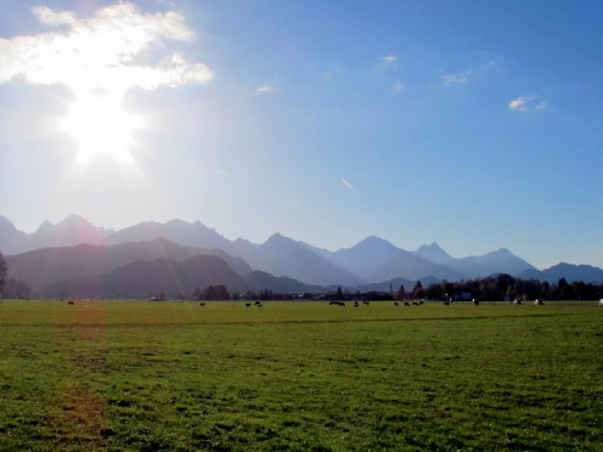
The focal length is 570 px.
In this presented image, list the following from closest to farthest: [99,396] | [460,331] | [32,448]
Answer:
[32,448], [99,396], [460,331]

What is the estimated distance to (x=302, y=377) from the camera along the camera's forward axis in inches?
979

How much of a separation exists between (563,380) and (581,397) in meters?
3.68

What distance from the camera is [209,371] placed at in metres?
26.6

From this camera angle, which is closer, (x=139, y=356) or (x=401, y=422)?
(x=401, y=422)

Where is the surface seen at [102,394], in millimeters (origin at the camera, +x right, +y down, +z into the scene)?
(-7102, 6021, 20249)

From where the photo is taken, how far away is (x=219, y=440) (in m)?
14.9

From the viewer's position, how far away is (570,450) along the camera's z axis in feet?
47.1

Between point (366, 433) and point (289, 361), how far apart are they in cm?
1483

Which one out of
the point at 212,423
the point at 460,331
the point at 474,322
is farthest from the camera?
the point at 474,322

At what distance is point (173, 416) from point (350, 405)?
19.3 feet

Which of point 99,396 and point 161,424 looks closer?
point 161,424

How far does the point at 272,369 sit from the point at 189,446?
13020mm

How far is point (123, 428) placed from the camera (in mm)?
15796

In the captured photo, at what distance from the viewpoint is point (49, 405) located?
59.7 feet

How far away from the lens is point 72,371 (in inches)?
1003

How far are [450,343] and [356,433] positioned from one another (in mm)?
27245

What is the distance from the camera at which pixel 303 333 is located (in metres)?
51.6

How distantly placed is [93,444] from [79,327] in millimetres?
45128

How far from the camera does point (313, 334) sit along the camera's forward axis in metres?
50.1

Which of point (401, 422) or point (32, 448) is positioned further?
point (401, 422)

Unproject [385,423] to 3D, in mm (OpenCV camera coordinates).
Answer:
(2495, 5837, 16733)

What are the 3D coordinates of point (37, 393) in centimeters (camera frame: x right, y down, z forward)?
(-938, 594, 2011)
